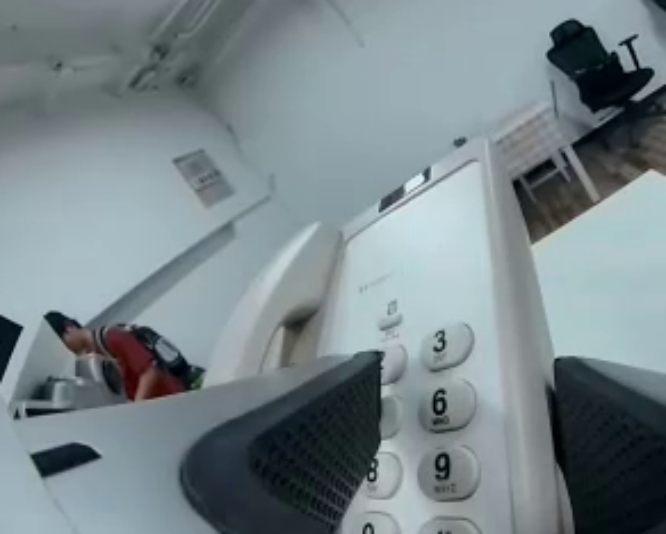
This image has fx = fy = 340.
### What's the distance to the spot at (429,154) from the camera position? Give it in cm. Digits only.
295.4

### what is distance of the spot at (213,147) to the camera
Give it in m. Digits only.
3.401

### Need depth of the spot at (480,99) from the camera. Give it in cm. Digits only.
252.1

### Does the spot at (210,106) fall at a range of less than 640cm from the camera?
yes

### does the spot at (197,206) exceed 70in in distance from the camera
yes

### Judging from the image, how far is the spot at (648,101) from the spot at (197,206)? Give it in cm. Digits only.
402.8

